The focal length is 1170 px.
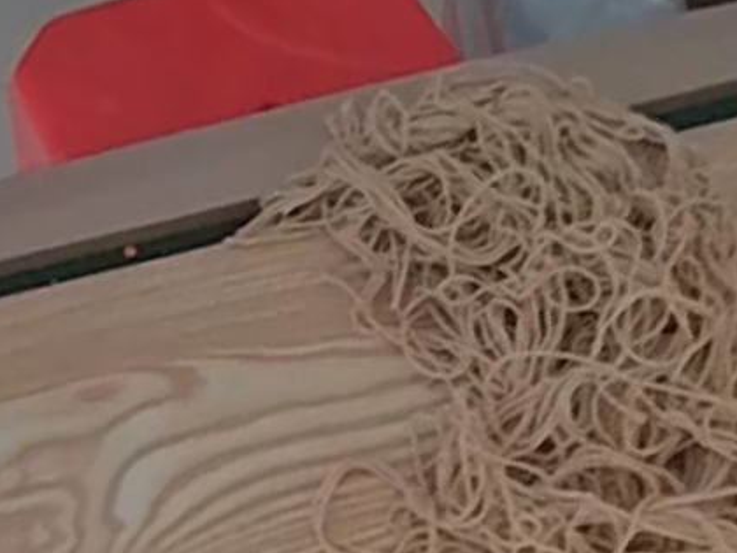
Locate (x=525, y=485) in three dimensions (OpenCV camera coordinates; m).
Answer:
(0.055, 0.074, 0.411)

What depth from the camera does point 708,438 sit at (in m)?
0.427

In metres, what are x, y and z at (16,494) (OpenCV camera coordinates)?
(-0.131, 0.081, 0.439)

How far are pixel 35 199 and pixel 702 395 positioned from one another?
296 mm

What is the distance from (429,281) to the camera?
0.479 m

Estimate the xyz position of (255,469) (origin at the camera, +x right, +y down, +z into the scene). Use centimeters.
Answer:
(-4.3, 7.4, 45.0)

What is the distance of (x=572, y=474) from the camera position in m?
0.425

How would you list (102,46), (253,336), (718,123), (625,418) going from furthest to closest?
(102,46)
(718,123)
(253,336)
(625,418)

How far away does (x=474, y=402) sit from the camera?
44.5cm

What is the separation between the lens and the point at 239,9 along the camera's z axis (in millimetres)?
853

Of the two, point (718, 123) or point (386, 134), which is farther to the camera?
point (718, 123)

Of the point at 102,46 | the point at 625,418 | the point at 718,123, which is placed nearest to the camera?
the point at 625,418

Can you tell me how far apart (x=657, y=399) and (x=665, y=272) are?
0.162 feet

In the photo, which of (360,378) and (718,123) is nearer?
(360,378)

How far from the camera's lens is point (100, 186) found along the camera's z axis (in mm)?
528

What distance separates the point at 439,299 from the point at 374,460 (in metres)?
0.071

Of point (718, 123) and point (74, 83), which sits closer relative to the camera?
point (718, 123)

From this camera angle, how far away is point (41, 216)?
51.3cm

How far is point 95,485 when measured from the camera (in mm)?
441

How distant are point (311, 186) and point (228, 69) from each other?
387 mm

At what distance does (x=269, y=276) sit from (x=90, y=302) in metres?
0.075

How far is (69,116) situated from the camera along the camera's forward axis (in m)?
0.813

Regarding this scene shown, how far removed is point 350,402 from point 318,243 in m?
0.075
